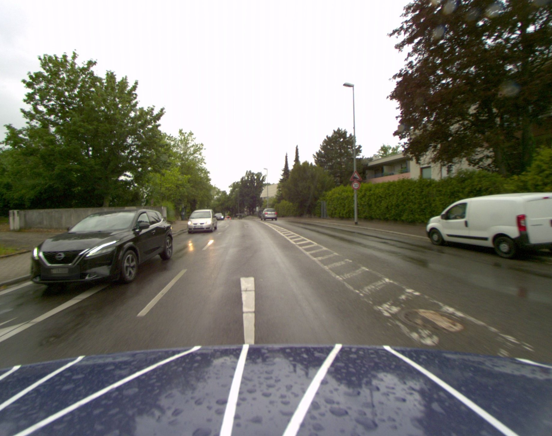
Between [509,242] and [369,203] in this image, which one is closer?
[509,242]

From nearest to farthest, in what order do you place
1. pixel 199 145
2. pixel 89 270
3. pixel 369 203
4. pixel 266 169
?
pixel 89 270 < pixel 369 203 < pixel 199 145 < pixel 266 169

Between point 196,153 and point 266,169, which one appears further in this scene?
point 266,169

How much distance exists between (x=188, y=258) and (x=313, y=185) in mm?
30040

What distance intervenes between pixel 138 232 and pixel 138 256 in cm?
101

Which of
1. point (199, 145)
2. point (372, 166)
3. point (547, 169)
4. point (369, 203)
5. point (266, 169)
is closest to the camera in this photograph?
point (547, 169)

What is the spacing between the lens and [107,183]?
20.0 meters

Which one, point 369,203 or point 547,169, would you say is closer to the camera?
point 547,169

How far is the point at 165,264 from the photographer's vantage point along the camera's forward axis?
8174 mm

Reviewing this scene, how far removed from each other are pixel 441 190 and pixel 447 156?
1.94 metres

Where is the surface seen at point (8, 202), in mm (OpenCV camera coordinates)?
(-22158, -1233, 20286)

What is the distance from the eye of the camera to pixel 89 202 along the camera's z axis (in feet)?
75.5

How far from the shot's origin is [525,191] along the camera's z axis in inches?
420

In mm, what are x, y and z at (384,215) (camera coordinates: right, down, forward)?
(7461, -190, 20189)

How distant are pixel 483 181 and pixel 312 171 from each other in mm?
23718

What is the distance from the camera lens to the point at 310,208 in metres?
40.5

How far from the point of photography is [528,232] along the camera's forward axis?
7.62 m

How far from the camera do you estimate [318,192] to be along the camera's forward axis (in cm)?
3442

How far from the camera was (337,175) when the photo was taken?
136 ft

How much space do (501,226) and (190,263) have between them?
8.72 m

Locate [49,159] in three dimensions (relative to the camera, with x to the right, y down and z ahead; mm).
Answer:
(-18085, -4650, 19794)

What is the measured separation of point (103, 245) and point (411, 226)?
17146mm

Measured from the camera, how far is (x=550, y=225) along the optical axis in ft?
25.1
